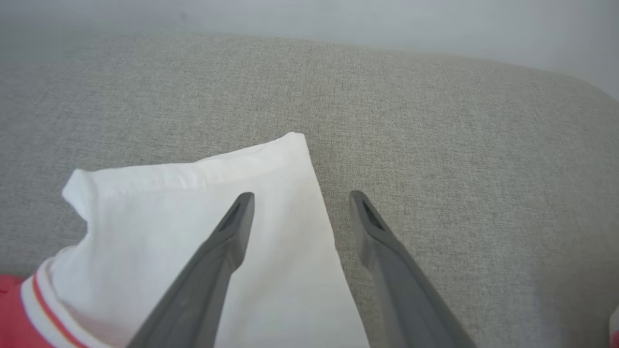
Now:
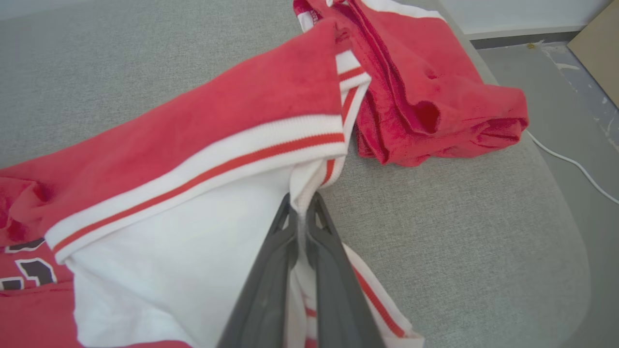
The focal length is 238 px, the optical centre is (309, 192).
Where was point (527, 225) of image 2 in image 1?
out of view
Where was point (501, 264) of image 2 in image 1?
out of view
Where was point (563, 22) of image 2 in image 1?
out of view
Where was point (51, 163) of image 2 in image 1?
out of view
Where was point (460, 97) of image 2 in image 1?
out of view
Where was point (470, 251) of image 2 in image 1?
out of view
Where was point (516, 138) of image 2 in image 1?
out of view
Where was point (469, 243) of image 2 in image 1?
out of view
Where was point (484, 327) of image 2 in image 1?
out of view
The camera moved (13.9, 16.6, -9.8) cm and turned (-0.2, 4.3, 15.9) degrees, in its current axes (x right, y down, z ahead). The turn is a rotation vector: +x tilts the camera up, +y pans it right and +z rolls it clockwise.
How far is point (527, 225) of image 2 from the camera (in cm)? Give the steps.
Match in image 1: out of view, so can't triangulate
Depth ~ 18.6 cm
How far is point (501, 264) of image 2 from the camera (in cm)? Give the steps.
Match in image 1: out of view, so can't triangulate
Depth ~ 17.5 cm
